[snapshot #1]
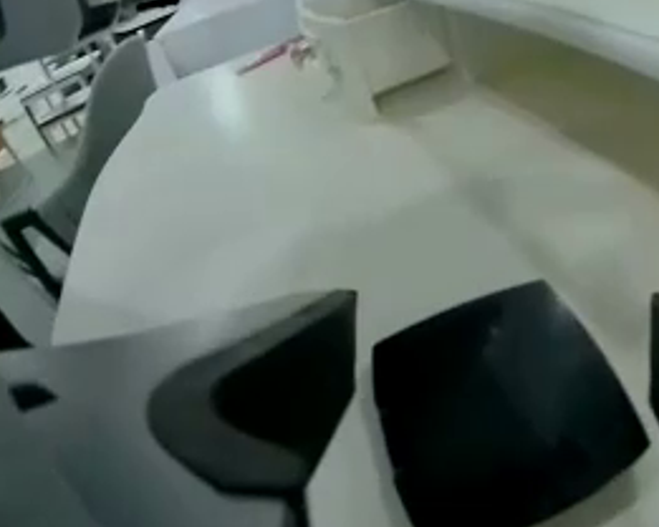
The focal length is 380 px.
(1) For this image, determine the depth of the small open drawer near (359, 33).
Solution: That's 21.8 centimetres.
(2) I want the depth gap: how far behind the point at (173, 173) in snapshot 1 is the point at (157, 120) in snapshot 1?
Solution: Around 9.7 centimetres, I think.
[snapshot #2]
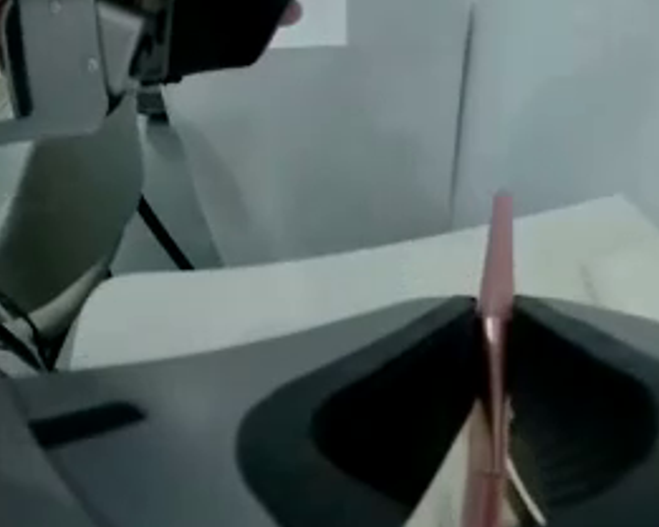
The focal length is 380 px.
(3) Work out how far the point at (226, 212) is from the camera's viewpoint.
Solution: The point at (226, 212) sits about 91.5 centimetres away.
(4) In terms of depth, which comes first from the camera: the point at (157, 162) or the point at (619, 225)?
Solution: Looks like the point at (619, 225).
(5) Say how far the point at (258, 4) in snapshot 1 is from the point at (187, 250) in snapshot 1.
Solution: About 85.4 centimetres, straight-line.
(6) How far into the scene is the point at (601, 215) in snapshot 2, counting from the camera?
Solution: Maybe 27.5 centimetres.
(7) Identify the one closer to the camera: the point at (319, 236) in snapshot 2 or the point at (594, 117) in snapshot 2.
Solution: That's the point at (594, 117) in snapshot 2.
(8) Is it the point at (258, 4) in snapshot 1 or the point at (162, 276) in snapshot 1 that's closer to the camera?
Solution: Looks like the point at (162, 276) in snapshot 1.
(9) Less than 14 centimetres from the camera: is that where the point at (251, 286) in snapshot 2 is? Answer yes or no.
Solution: No
